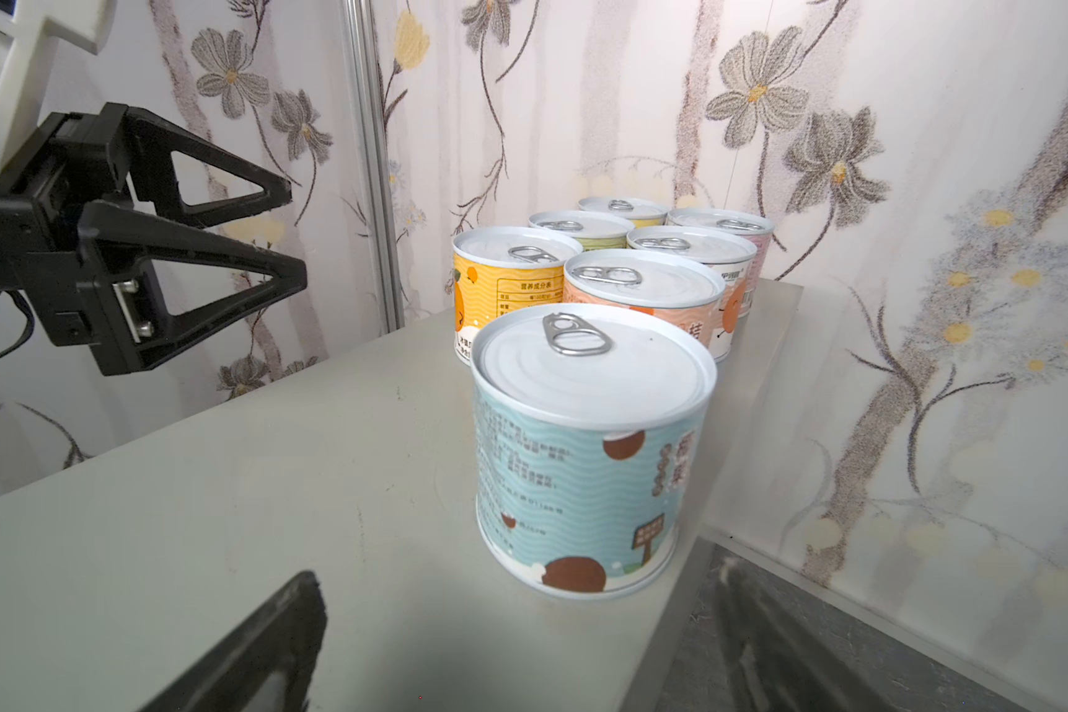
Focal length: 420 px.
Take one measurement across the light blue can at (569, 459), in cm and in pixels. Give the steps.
Real size ≈ 9.5 cm
Opposite edges: (538, 588), (608, 307)
Size in pixels = √((608 - 538)² + (588 - 307)²) = 290 px
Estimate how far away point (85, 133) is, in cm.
19.5
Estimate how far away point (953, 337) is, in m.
0.405
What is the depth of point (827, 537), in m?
0.531
